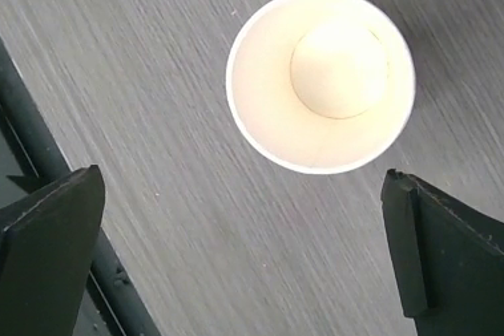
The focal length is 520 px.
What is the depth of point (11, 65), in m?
0.41
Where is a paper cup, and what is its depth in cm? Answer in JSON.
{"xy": [321, 85], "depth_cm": 33.3}
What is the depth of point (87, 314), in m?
0.42
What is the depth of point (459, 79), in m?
0.31
